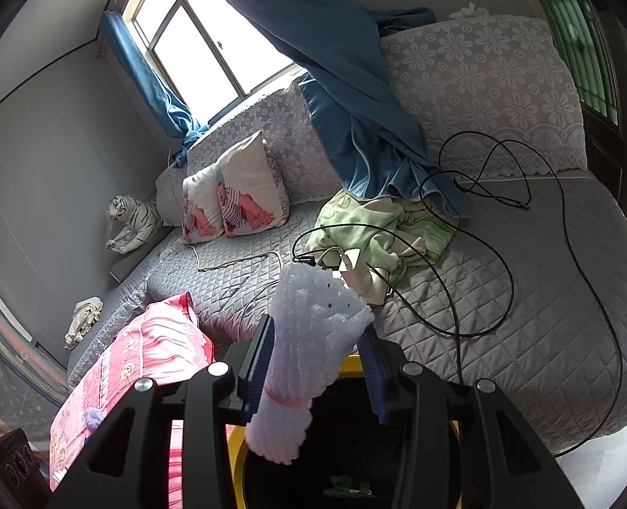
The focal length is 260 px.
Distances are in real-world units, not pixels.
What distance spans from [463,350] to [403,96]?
0.645 metres

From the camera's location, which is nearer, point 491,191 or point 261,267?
point 491,191

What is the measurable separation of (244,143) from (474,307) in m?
0.927

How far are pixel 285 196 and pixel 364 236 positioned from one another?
0.522 m

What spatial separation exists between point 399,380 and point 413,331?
1.012ft

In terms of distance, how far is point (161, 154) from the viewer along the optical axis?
2172mm

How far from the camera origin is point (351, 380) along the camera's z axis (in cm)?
25.8

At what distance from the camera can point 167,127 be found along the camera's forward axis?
4.865 ft

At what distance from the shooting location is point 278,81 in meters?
1.008

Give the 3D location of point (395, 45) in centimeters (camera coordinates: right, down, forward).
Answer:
(24.1, -61.7, 53.6)

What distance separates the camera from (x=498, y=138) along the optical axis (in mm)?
484

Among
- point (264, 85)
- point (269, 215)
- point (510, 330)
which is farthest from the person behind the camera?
point (264, 85)

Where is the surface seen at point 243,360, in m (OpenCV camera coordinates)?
(-0.025, 0.037, 0.083)

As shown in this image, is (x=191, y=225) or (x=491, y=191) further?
(x=191, y=225)

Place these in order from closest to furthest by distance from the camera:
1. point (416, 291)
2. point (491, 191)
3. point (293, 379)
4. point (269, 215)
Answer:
point (293, 379) → point (416, 291) → point (491, 191) → point (269, 215)

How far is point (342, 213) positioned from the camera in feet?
1.888

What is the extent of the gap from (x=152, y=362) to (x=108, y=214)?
1.922 metres

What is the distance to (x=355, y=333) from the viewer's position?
11.7 cm

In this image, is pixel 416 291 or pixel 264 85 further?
pixel 264 85

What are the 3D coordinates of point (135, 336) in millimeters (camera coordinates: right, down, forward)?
(-422, 194, 475)

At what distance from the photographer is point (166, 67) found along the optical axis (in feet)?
4.808

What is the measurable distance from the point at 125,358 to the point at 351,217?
597mm

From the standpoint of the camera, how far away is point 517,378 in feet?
0.683
